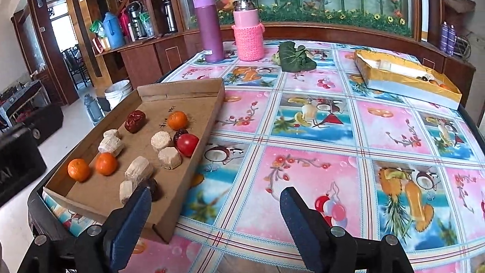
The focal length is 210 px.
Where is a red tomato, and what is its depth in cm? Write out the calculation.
Position in the image: (187, 143)
Edge pixels: (181, 153), (191, 134)
Apparent size = √((191 - 181)² + (153 - 134)²) = 21 px
Real size ≈ 2.7 cm
Distance = focal length × real size / apparent size = 210 × 2.7 / 21 = 27.0 cm
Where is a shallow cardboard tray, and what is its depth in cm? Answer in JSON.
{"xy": [96, 197], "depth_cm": 23.2}
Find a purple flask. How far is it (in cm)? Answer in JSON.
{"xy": [204, 0], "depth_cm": 48.0}
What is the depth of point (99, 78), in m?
2.048
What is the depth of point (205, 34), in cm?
54.7
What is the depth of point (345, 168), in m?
0.206
